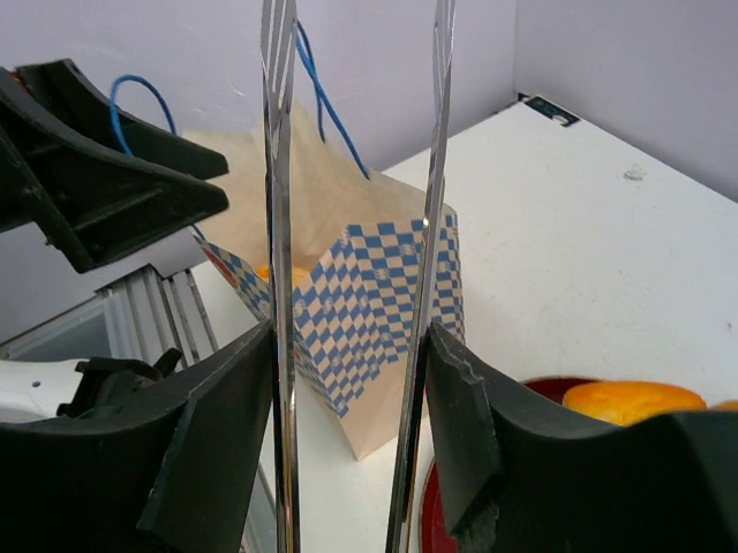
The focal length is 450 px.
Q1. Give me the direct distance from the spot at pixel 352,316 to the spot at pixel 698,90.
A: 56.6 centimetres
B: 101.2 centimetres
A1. A: 56.6 centimetres

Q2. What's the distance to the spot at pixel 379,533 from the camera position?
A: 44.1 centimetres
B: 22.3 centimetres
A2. A: 44.1 centimetres

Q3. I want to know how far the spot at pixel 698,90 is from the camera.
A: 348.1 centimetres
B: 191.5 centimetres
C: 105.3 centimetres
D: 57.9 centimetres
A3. D: 57.9 centimetres

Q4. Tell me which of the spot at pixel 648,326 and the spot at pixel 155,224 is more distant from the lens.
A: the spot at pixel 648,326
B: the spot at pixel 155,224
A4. A: the spot at pixel 648,326

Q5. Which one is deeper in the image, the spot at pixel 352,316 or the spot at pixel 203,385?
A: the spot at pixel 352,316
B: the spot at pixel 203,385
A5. A: the spot at pixel 352,316

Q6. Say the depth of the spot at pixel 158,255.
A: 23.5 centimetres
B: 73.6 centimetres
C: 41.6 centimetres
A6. B: 73.6 centimetres

